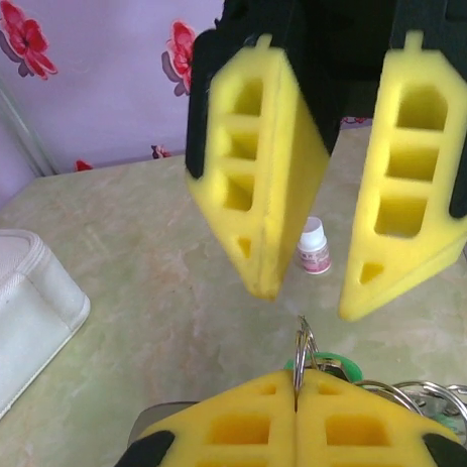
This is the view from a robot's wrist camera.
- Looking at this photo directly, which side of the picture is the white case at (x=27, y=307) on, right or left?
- Left
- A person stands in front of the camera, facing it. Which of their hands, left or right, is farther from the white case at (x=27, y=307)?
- Left
